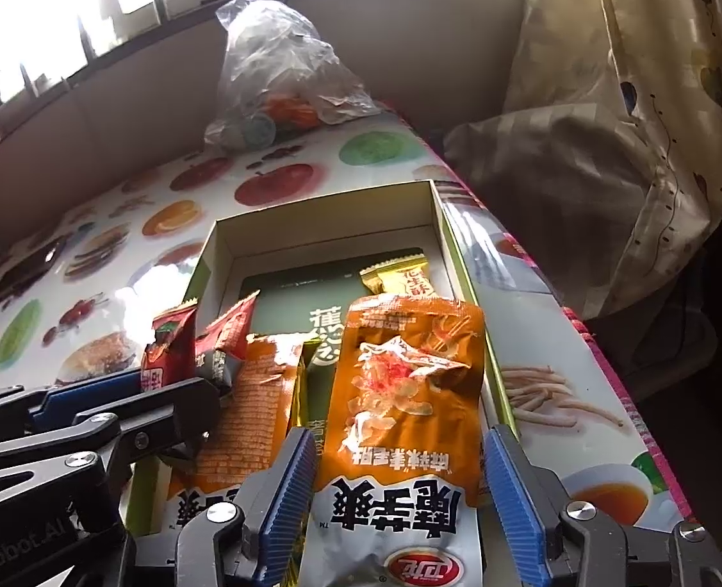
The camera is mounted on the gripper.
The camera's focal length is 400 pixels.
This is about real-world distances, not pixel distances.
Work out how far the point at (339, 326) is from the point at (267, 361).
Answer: Around 5.3 cm, point to point.
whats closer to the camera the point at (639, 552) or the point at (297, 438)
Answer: The point at (639, 552) is nearer.
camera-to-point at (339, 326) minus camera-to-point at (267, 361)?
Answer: The point at (339, 326) sits 4.2 cm further back.
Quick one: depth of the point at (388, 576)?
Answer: About 8.9 cm.
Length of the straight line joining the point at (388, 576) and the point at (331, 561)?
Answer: Somewhere around 1.7 cm.
